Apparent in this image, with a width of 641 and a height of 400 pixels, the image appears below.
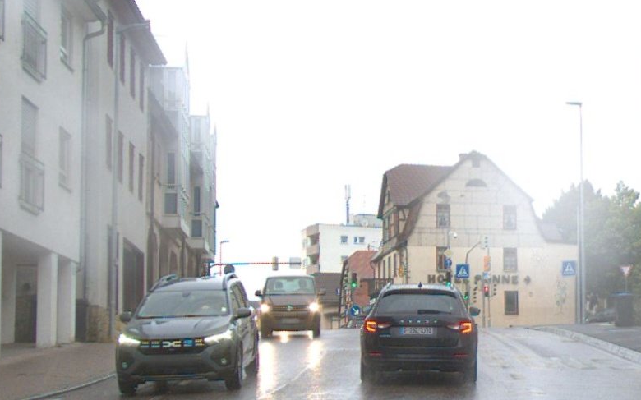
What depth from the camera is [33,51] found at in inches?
1162

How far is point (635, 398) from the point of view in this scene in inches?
681

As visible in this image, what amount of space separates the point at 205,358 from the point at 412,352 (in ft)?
10.1

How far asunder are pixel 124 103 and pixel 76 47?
6310 mm

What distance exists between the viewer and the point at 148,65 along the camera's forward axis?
1739 inches

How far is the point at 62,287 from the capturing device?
107 feet

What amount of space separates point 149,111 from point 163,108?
398 centimetres

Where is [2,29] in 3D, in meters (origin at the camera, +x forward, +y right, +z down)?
(27.09, -6.11, -3.13)

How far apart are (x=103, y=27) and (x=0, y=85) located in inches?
367

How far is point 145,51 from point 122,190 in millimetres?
5865

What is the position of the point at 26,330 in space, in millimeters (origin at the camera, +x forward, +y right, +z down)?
(34887, -7373, 3194)

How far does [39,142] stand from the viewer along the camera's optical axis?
29.7m

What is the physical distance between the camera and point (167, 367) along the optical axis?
782 inches

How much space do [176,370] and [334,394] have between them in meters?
2.99

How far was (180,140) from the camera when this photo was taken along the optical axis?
48.3 m

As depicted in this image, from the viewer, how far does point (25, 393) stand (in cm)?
2035

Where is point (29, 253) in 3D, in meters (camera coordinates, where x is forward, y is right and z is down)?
(33.17, -6.93, 1.25)

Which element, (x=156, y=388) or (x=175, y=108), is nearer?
(x=156, y=388)

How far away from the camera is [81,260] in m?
33.2
